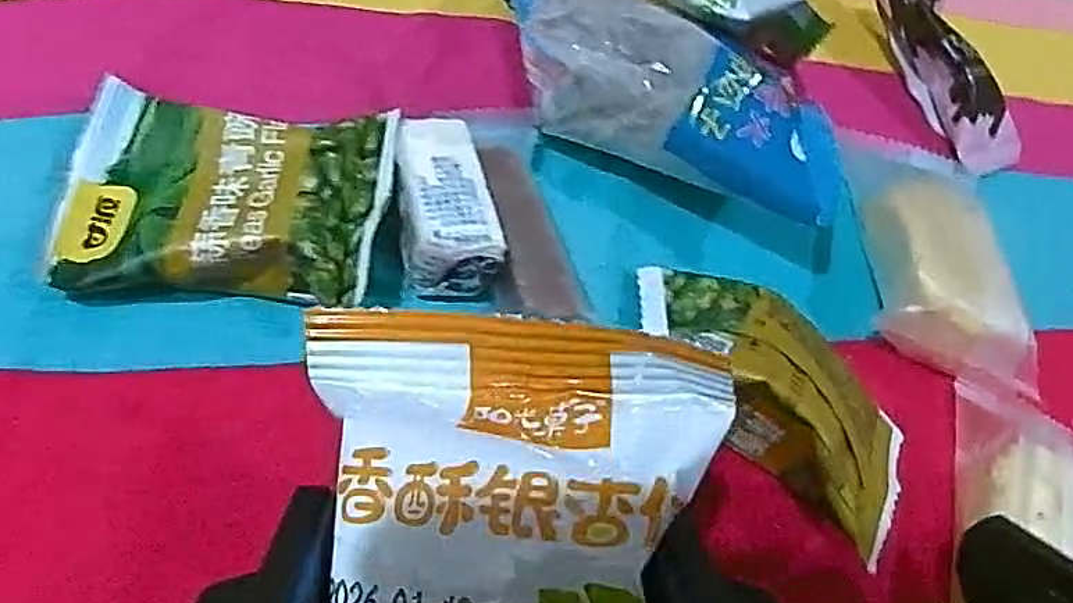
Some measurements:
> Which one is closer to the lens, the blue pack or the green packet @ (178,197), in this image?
The green packet
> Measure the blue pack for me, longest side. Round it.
8 cm
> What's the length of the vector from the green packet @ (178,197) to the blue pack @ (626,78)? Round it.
10 cm
